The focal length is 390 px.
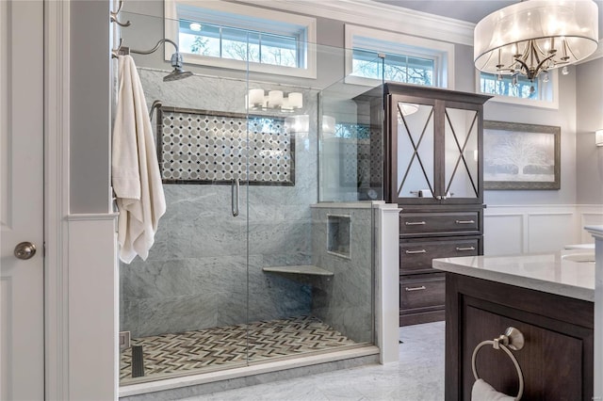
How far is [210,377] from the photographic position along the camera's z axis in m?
2.20

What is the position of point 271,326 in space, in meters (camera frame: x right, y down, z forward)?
(-0.25, 1.04, 3.21)

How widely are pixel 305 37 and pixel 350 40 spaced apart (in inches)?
17.5

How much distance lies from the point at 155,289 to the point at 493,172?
3489mm

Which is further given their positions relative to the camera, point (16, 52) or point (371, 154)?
point (371, 154)

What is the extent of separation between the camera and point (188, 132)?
10.4 feet

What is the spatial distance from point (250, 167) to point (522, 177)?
119 inches

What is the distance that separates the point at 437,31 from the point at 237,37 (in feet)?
6.72

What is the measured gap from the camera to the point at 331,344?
2.72m

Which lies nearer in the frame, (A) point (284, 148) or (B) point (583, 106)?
(A) point (284, 148)

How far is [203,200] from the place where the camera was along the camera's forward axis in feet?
10.5

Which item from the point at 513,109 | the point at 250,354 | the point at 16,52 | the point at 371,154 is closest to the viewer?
the point at 16,52

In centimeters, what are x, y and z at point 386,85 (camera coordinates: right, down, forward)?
(72, -97, 328)

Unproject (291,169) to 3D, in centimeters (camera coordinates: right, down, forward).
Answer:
(-9, -28, 354)

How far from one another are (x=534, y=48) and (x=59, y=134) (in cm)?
255

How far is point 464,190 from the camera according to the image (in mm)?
3588

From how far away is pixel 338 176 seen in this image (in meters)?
3.44

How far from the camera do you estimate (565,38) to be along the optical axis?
2215 millimetres

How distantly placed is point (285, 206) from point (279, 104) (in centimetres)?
92

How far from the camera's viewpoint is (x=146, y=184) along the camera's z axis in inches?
65.7

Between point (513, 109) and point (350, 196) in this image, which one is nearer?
point (350, 196)

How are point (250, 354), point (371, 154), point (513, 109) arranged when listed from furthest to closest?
point (513, 109), point (371, 154), point (250, 354)

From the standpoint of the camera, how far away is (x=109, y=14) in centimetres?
146
